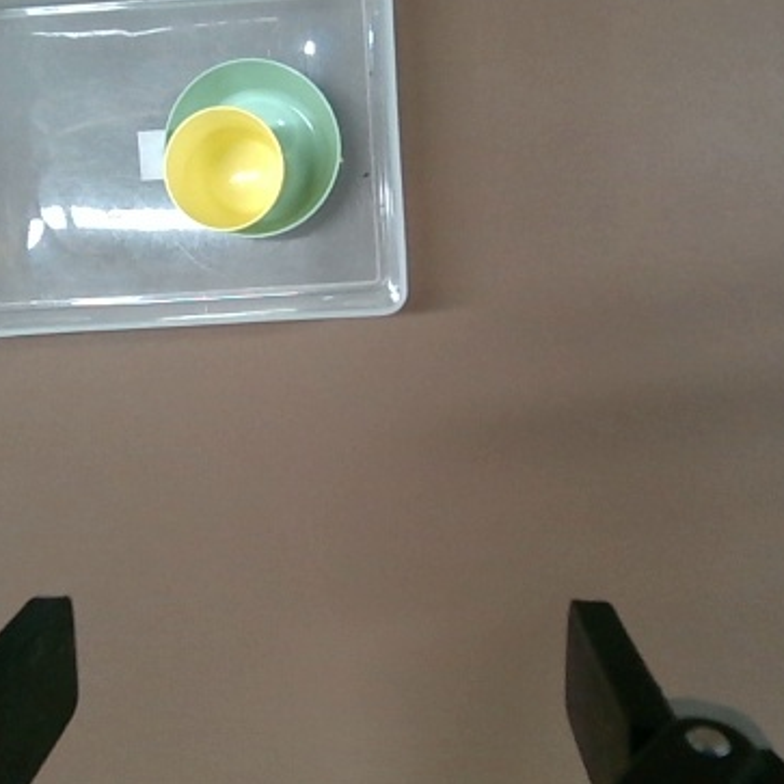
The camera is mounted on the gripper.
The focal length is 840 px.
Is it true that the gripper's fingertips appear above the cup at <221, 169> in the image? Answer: No.
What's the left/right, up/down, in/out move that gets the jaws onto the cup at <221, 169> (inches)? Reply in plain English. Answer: My fingers reach the cup at <221, 169> once I move 3.5 inches to the left, 5.3 inches up and 15.3 inches forward.
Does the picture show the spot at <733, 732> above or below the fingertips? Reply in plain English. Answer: In the picture, the spot at <733, 732> is below the fingertips.
